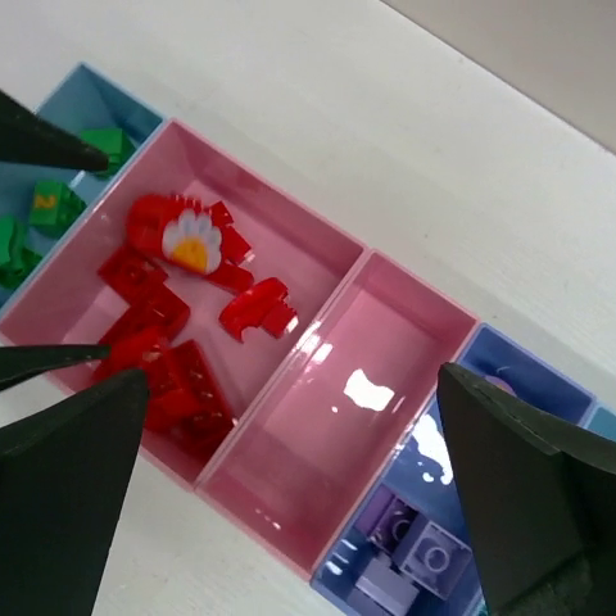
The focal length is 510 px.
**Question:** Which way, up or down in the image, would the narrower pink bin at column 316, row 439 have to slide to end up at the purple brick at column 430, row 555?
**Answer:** Down

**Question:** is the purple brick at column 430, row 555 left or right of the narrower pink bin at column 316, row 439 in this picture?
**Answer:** Right

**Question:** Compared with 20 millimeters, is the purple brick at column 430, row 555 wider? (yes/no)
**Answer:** Yes

